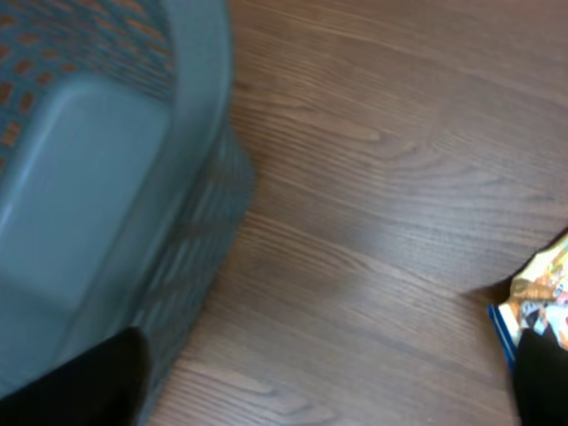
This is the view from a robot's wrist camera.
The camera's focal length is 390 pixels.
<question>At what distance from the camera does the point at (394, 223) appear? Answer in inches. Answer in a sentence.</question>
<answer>That's 15.0 inches.</answer>
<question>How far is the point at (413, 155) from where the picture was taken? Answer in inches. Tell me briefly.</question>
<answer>Estimated at 14.9 inches.</answer>
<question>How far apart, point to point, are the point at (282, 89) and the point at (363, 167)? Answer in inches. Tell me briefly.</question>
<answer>Around 4.6 inches, point to point.</answer>
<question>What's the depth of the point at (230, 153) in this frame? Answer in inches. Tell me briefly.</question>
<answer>Roughly 9.6 inches.</answer>
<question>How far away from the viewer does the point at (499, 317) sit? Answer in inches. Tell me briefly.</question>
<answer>Roughly 12.4 inches.</answer>
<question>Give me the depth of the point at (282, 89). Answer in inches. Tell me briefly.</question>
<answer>Approximately 15.8 inches.</answer>
